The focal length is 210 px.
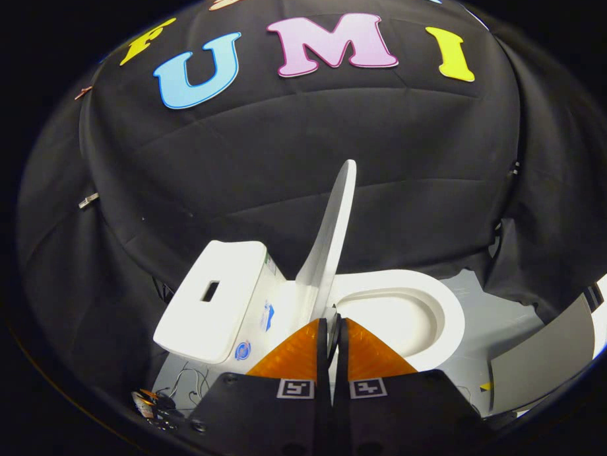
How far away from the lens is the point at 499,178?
2.026 ft

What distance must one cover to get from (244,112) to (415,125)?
22.05 inches

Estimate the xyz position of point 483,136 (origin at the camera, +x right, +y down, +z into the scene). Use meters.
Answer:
(0.672, -0.421, 0.515)

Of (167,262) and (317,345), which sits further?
(167,262)

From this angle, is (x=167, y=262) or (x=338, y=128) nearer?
(x=338, y=128)

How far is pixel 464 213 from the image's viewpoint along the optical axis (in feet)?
2.468

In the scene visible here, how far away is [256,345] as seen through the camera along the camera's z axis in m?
0.385

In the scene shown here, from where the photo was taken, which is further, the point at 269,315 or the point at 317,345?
the point at 269,315

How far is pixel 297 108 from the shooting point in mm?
553

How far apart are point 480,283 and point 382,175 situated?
3.650ft

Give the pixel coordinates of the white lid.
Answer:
(332, 234)

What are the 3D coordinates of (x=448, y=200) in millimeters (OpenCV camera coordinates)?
(593, -135, 720)

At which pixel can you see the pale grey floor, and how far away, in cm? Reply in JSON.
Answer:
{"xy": [492, 321], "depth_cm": 68.9}

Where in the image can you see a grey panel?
(542, 361)

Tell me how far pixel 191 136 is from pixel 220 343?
2.317 ft

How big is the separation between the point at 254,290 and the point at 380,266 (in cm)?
69.7

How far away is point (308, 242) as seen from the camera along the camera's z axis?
2.835 feet

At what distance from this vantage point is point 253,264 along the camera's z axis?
1.713 ft

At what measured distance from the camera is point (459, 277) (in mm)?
1053

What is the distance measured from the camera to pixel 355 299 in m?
0.629
